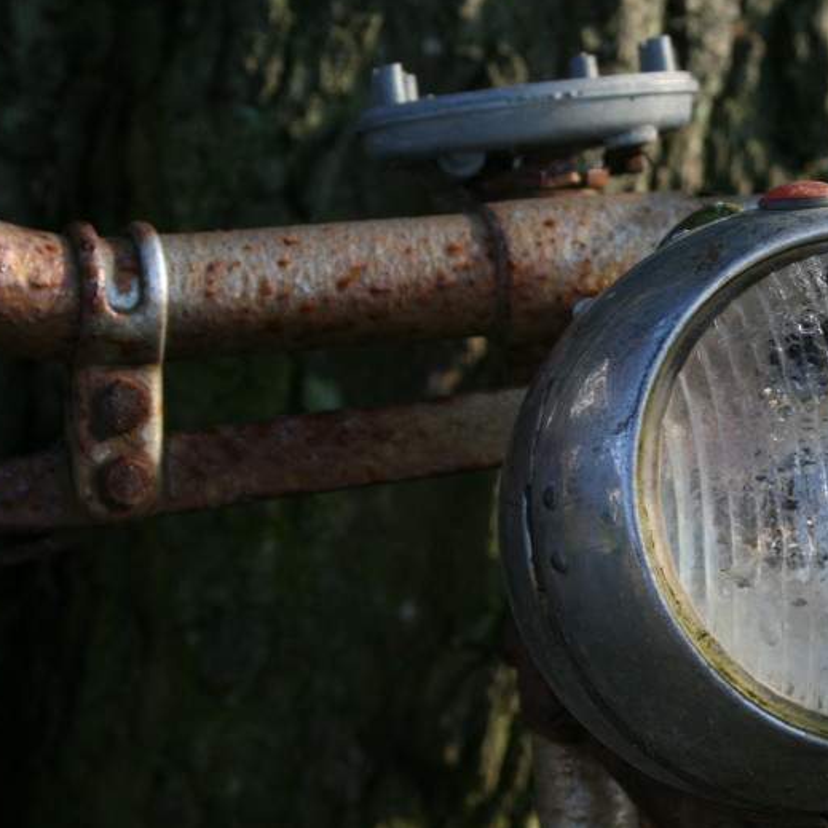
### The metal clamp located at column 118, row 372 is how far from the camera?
0.427m

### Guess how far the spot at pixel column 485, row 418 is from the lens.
0.461m

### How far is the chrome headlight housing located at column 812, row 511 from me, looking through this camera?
0.346m

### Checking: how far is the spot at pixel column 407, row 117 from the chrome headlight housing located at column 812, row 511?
0.146m

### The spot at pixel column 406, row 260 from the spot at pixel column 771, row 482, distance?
0.118m

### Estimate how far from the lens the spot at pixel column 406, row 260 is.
0.438m

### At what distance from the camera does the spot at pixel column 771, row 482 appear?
0.347m

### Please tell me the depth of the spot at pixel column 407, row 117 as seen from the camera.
0.450m

